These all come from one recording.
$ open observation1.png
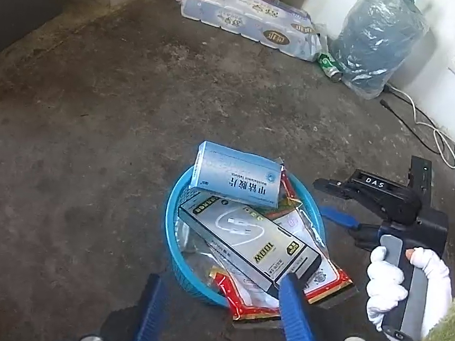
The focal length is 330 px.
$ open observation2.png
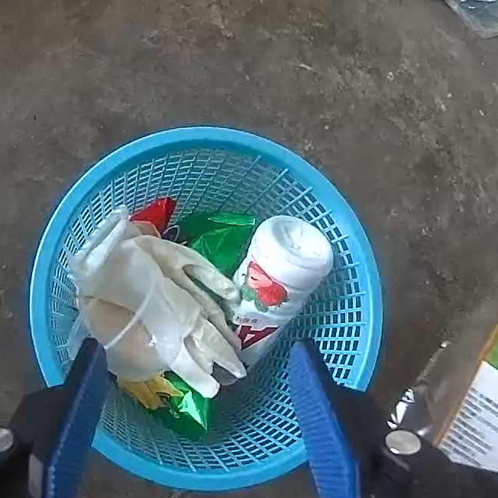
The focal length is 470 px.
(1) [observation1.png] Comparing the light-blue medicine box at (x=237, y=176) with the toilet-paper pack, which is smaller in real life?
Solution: light-blue medicine box
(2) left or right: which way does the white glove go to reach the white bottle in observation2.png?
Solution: right
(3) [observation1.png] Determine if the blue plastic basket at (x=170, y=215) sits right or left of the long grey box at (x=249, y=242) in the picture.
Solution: left
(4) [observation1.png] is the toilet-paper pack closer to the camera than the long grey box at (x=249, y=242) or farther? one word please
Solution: farther
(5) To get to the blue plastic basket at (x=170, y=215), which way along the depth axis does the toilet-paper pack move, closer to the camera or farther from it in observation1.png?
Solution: closer
